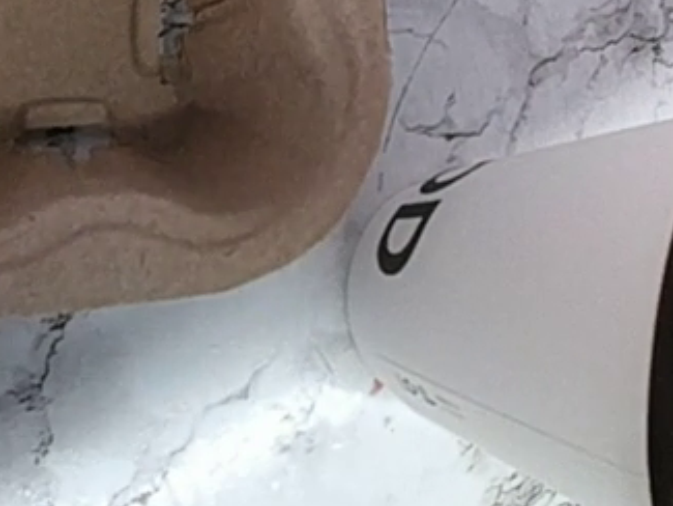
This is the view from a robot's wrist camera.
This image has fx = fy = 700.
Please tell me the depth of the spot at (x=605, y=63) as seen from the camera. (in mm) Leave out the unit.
217
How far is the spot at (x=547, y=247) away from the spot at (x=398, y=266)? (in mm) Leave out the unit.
49
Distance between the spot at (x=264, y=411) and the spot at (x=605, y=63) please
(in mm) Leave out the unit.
157
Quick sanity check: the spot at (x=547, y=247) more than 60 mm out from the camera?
Yes.
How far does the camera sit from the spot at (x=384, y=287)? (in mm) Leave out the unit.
156
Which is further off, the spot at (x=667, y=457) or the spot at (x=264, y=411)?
spot at (x=264, y=411)
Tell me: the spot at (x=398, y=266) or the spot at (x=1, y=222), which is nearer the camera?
spot at (x=1, y=222)
